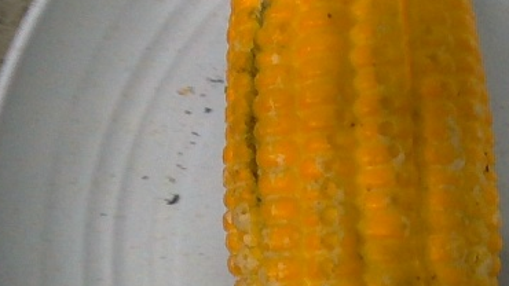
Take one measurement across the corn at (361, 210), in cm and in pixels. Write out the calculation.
Physical size ≈ 4.2 cm
Edge pixels: (226, 210), (497, 210)
Size in pixels = 497 − 226 = 271 px
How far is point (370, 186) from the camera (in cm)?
7.7
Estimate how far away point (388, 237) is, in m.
0.076
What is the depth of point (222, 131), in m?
0.135
